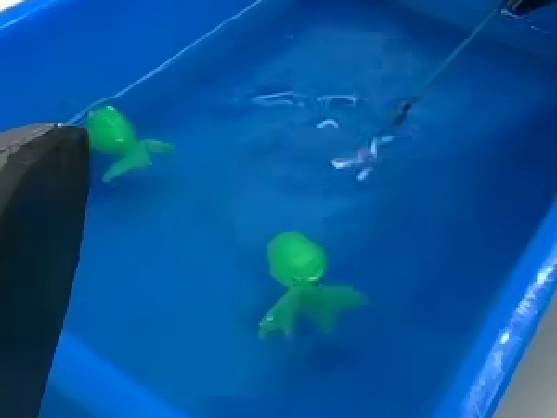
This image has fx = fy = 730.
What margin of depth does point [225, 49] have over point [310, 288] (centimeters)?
10.0 cm.
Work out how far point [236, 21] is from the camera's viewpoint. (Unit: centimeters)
32.3 cm.
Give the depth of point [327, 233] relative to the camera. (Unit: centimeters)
24.3 cm.
